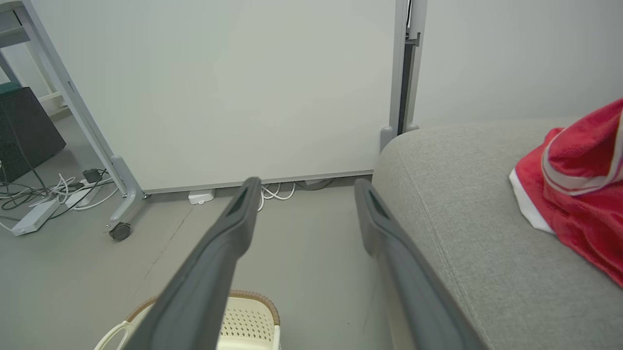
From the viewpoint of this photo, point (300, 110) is 28.9 inches away.
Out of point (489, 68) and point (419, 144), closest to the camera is point (419, 144).
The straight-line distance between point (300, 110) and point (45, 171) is 69.5 inches.
